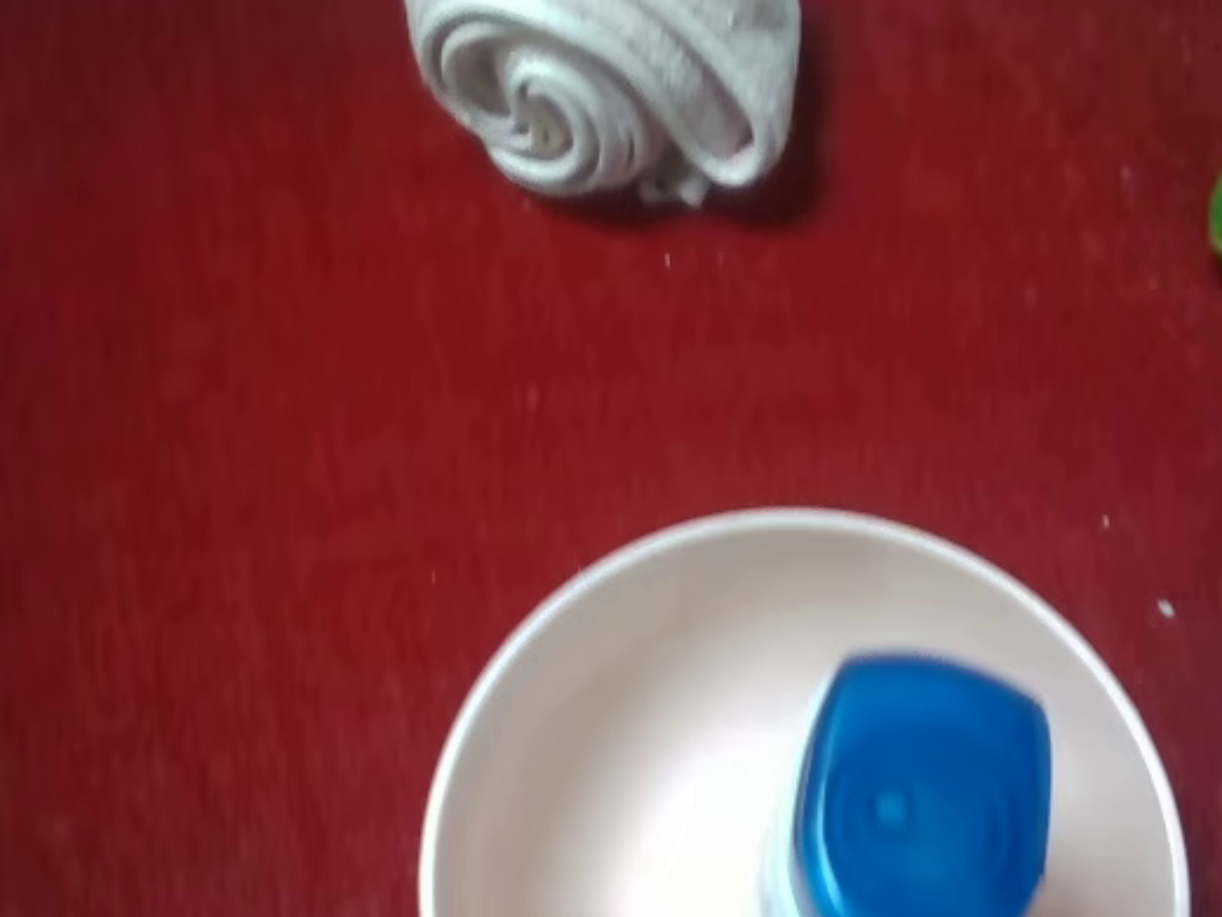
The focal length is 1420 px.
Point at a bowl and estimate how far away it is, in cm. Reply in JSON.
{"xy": [616, 770], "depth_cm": 32.4}
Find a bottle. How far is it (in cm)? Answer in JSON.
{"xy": [903, 857], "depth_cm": 17.7}
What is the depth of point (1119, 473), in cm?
36.2
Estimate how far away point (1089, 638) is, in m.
0.350
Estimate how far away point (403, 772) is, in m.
0.336
